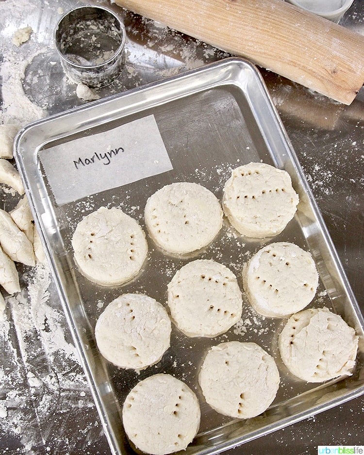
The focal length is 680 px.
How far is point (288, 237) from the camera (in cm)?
66.4
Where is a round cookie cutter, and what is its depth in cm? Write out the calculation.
Position in the image: (90, 44)
Opposite edges: (82, 6), (100, 85)
Apparent span = sqrt((100 - 82)**2 + (85 - 6)**2) = 81 px
Actual span ~ 8.2 cm
Depth = focal length * actual span / apparent span = 680 * 8.2 / 81 = 68.8 cm
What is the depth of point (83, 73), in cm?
66.2
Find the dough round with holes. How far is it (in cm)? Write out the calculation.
Position in the image: (183, 217)
Opposite edges: (145, 219), (222, 215)
Apparent span = sqrt((222 - 145)**2 + (219 - 215)**2) = 77 px
Actual span ~ 7.2 cm
Depth = focal length * actual span / apparent span = 680 * 7.2 / 77 = 63.6 cm
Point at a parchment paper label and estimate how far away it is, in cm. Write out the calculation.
Position in the image: (105, 160)
Opposite edges: (48, 178), (162, 143)
Apparent span = sqrt((162 - 48)**2 + (178 - 143)**2) = 119 px
Actual span ~ 11.8 cm
Depth = focal length * actual span / apparent span = 680 * 11.8 / 119 = 67.4 cm
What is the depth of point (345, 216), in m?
0.688
